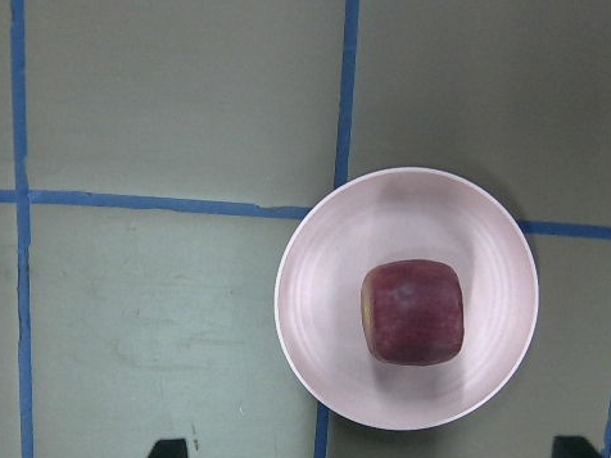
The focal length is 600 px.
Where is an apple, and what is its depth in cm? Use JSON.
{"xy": [410, 298], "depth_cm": 39.1}
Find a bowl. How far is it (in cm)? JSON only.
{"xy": [407, 212], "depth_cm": 45.1}
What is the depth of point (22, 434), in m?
0.49
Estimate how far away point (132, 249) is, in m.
0.46
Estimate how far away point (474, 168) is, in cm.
45.2
